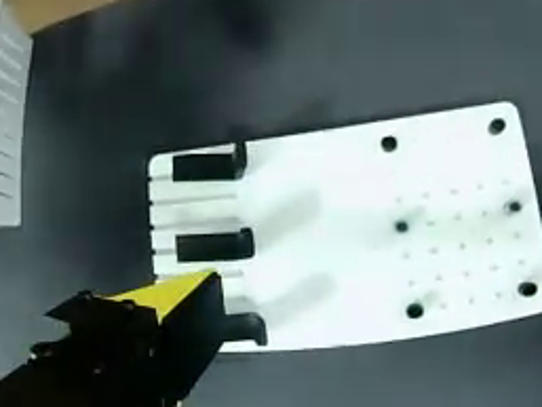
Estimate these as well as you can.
Query: Can you tell if the surface at x=507, y=279 is more than 50cm away from the camera? (Y/N)
Result: N.
Query: The surface at x=68, y=142 is it farther from camera than the surface at x=294, y=302? (Y/N)
Result: Y.
Query: What's the depth of the flat white rectangular board near x=427, y=245 in this frame?
Result: The depth is 29.9cm.
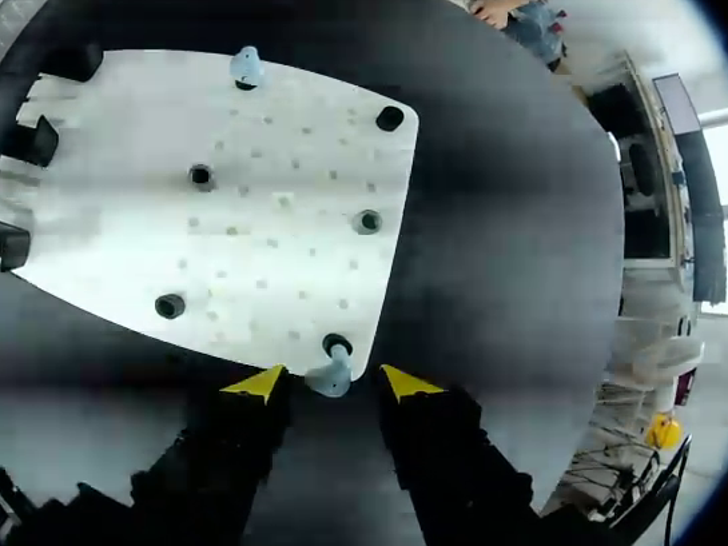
Query: Can you tell if the board near x=278, y=224 is more than 6cm away from the camera? (Y/N)
Result: Y.
Query: The surface at x=286, y=290 is it farther from camera than the surface at x=506, y=425? (Y/N)
Result: N.
Query: What's the depth of the surface at x=357, y=122 in this frame?
Result: The depth is 13.8cm.
